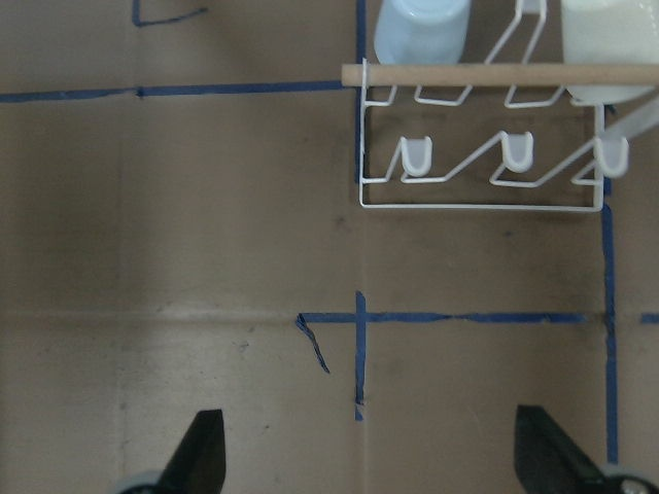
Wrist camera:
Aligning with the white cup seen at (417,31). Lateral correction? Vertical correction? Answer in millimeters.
48 right, 189 up
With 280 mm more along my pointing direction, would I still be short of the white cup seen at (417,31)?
Nope.
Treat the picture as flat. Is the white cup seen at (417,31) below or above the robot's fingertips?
Above.
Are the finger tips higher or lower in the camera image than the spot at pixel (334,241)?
Lower.
